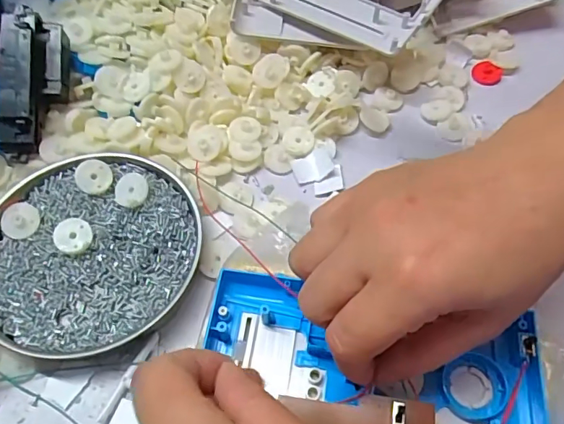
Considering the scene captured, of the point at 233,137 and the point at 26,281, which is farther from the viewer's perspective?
the point at 233,137

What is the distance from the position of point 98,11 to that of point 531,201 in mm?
349

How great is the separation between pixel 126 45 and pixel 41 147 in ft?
0.33

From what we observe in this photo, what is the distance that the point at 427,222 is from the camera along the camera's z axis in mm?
178

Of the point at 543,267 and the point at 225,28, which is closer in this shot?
the point at 543,267

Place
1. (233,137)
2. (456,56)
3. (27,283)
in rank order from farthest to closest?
(456,56)
(233,137)
(27,283)

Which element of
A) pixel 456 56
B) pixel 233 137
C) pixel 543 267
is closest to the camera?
pixel 543 267

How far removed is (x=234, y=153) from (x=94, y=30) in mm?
146

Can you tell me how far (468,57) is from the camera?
398mm

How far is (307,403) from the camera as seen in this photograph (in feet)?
0.74

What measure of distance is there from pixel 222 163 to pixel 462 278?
0.707 ft

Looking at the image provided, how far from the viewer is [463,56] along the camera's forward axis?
1.308 feet

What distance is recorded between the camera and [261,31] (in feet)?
1.26

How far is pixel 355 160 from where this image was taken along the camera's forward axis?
351 mm

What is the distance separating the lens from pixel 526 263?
175mm

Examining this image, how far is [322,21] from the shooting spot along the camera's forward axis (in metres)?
0.36

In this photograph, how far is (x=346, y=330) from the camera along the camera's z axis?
189 millimetres

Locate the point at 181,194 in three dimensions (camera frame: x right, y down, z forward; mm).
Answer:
(-66, -12, 317)

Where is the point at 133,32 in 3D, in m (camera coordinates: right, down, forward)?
(-0.114, -0.138, 0.369)

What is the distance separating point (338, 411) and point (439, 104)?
24.7 cm

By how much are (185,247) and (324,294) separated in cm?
13.2

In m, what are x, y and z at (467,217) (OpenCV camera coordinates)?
(0.068, 0.002, 0.177)

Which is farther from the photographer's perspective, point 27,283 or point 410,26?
point 410,26
